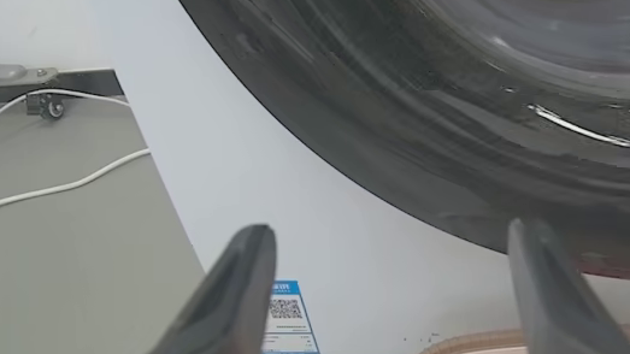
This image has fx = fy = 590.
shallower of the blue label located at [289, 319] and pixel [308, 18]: Pixel [308, 18].
